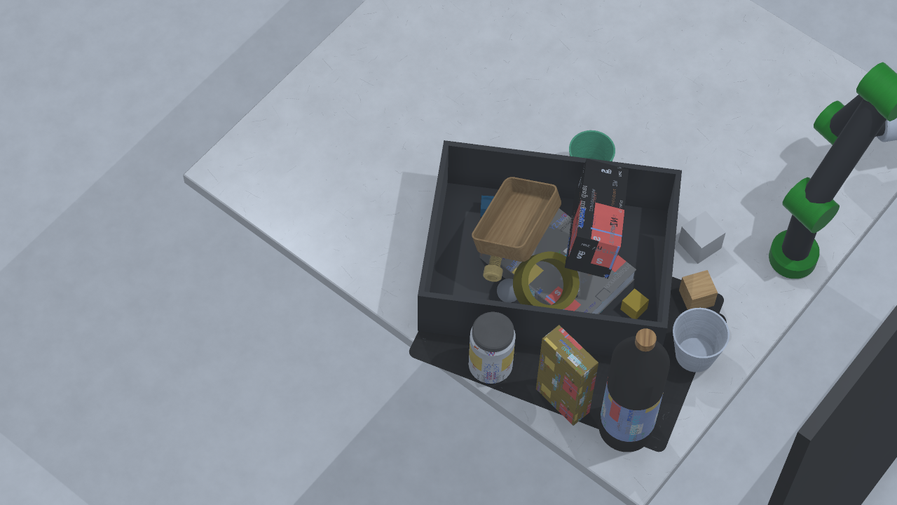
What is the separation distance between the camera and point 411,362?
4.13 metres

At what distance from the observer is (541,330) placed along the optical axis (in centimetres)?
308.4

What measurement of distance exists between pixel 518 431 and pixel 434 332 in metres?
0.96

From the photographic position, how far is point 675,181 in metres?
3.16

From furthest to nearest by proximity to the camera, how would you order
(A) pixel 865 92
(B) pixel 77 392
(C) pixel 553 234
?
1. (B) pixel 77 392
2. (C) pixel 553 234
3. (A) pixel 865 92

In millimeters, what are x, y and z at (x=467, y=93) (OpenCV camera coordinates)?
(34, -282, 3386)

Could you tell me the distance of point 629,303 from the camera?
123.58 inches

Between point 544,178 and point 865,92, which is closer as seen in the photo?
point 865,92

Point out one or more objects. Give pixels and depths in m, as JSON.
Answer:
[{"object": "block", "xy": [634, 304], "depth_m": 3.138}]

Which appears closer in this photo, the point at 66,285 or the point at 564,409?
the point at 564,409

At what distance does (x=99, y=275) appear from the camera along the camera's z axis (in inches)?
166.37

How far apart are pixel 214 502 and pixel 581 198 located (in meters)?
1.27

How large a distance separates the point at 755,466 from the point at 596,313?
1017 millimetres

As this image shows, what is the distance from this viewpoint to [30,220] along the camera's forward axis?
429.5 cm

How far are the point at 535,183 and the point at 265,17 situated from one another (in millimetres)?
1613

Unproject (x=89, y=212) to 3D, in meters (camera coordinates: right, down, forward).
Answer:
(-0.812, -0.089, 4.307)

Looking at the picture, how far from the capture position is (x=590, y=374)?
115.48 inches

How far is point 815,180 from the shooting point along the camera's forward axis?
302.9 centimetres
